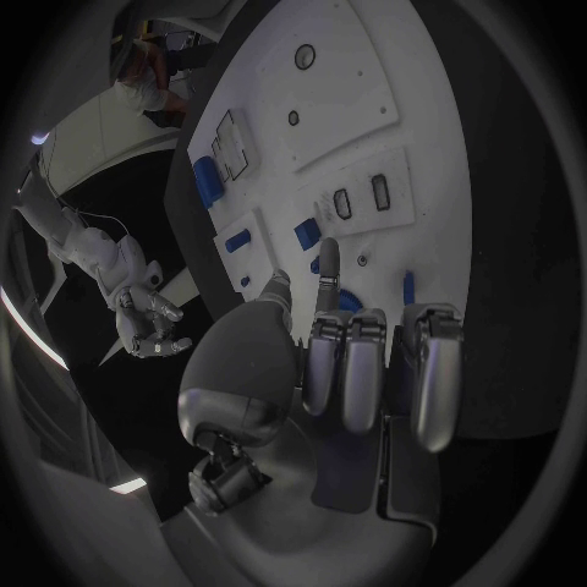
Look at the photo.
Query: The spot at column 286, row 246 closer than 50cm to the lens?
A. No
B. Yes
Result: B
Query: Hey, which is nearer the camera, the spot at column 442, row 297 or the spot at column 307, row 259?
A. the spot at column 307, row 259
B. the spot at column 442, row 297
Result: B
Query: Depth-wise, which is further back, the spot at column 327, row 116 or the spot at column 254, row 141?
A. the spot at column 327, row 116
B. the spot at column 254, row 141
Result: B
Query: How much depth separates the spot at column 338, row 180 from the spot at column 394, row 283?
A. 4.4cm
B. 0.4cm
C. 0.9cm
D. 2.0cm
Result: D
